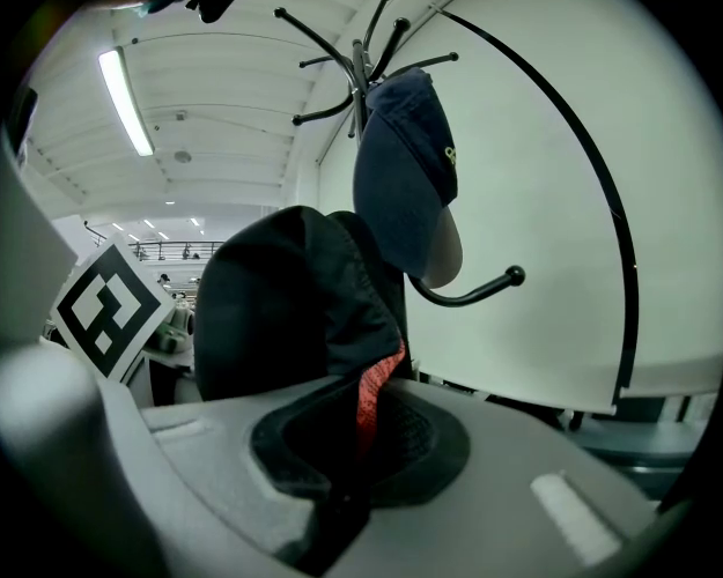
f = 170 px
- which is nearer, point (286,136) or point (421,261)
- point (421,261)
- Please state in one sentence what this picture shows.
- The picture shows headwear and dark fabric on a black coat rack in a bright indoor space, seen past grey equipment in the foreground.
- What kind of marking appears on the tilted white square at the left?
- A black and white geometric marker pattern
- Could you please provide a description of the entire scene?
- A wide, distorted view shows a black coat rack with curved arms, from which a dark blue cap is hanging, beside another black fabric item. Grey parts with a black opening fill the foreground. Behind them is an indoor space with a white ceiling, a bright light fixture and a pale panel or wall.
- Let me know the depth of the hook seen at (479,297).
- 154 mm
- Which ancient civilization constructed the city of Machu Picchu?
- Machu Picchu was constructed by the Inca civilization.
